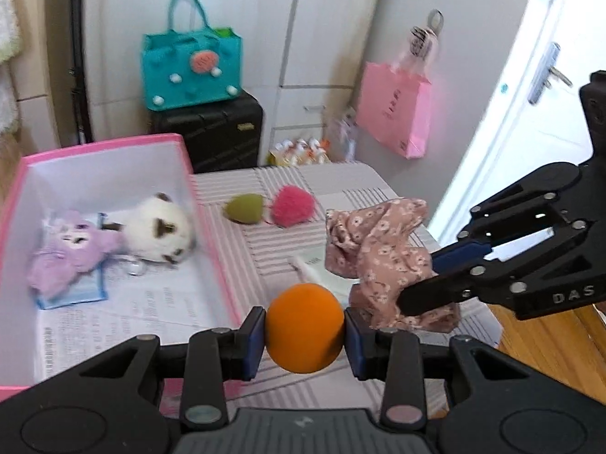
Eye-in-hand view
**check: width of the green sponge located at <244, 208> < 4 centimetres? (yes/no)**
No.

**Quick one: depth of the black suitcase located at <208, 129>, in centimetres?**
I'd say 96 centimetres.

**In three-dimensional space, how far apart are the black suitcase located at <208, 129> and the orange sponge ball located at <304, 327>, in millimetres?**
It's about 935 millimetres.

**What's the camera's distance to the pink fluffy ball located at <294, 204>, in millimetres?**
It's 453 millimetres away.

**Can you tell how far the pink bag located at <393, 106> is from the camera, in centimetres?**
The pink bag located at <393, 106> sits about 106 centimetres away.

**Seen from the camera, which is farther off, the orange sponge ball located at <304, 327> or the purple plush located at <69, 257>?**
The farther one is the purple plush.

